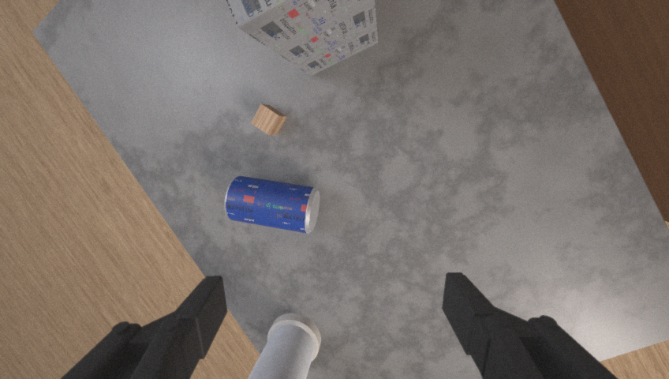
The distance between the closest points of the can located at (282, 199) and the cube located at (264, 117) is 0.063 m.
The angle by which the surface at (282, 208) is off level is 11 degrees.
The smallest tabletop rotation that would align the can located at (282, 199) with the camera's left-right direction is 7 degrees.
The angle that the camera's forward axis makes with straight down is 16 degrees.
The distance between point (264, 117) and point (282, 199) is 0.115 m.
